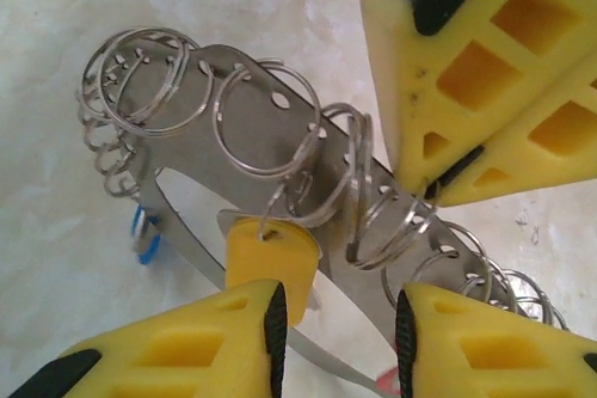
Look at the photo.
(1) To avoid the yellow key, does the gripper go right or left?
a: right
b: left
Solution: a
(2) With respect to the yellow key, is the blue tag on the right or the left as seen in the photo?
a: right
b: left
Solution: b
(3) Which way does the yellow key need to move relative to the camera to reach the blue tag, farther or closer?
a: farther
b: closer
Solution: a
